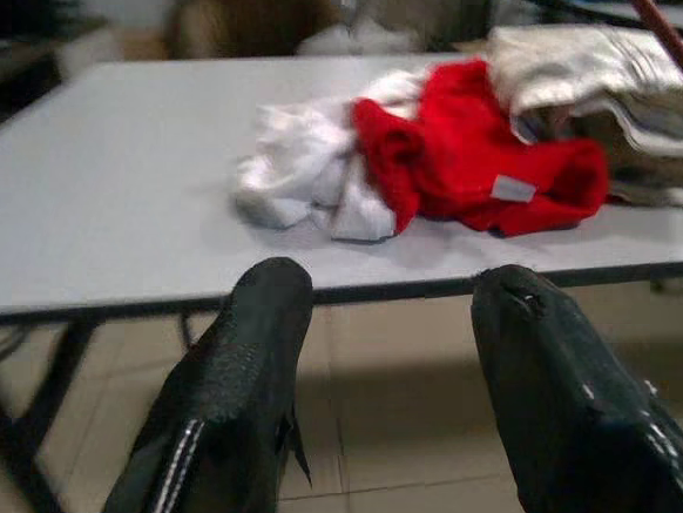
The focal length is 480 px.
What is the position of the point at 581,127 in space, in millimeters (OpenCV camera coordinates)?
(195, -105, 382)

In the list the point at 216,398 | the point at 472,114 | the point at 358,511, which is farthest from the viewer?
the point at 358,511

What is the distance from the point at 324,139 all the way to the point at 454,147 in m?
0.101

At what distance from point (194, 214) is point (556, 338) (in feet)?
1.131

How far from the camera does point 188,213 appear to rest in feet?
1.241

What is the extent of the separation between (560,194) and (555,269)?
0.073 metres

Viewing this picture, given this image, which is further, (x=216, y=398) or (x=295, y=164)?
(x=295, y=164)

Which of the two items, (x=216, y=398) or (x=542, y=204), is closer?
(x=216, y=398)

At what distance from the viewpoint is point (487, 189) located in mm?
340

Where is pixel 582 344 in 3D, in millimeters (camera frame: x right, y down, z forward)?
(34, 12, 66)

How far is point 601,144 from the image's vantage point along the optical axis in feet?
1.251

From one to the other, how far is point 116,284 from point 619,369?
30.0 cm

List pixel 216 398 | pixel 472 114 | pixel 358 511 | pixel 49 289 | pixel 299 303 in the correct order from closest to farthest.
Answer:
pixel 216 398, pixel 299 303, pixel 49 289, pixel 472 114, pixel 358 511

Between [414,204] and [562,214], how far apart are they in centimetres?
10.7

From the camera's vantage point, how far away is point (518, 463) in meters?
0.076

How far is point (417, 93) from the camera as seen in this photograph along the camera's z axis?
55.9 cm

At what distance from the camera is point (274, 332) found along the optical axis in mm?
71

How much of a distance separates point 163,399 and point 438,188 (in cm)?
30.0

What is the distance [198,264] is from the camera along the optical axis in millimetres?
319

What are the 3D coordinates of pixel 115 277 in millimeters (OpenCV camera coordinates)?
(-145, 14, 309)

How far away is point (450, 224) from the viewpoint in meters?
0.358

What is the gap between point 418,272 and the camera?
1.014 feet

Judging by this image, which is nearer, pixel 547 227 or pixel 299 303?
pixel 299 303
